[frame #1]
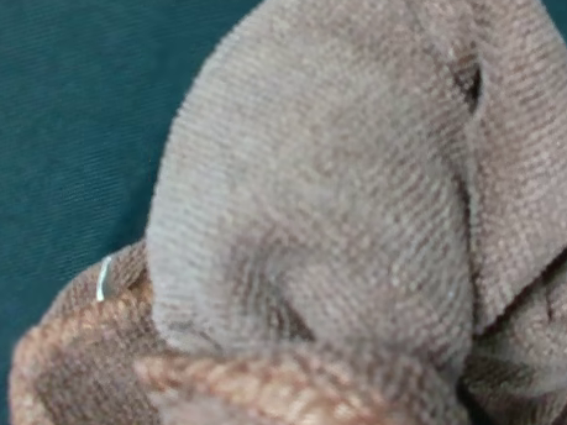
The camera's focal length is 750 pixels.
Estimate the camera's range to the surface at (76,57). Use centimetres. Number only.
32.3
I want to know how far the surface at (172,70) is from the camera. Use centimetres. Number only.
32.1
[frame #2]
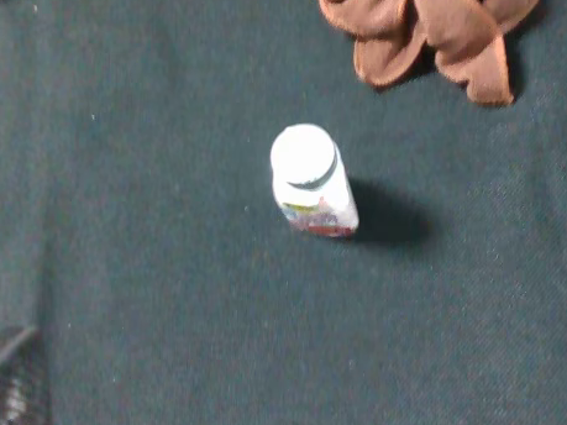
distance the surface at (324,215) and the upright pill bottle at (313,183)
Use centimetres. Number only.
4.1
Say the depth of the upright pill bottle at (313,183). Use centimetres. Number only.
35.7
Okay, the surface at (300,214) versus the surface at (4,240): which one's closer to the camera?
surface at (300,214)
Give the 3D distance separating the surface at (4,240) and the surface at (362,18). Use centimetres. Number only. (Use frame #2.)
25.5
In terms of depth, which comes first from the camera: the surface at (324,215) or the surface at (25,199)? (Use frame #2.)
surface at (324,215)
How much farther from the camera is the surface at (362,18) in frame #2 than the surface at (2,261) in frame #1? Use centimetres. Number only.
9.7
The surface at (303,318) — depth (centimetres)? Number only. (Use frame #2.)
42.0
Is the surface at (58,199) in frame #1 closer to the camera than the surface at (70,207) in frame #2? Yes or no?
Yes.
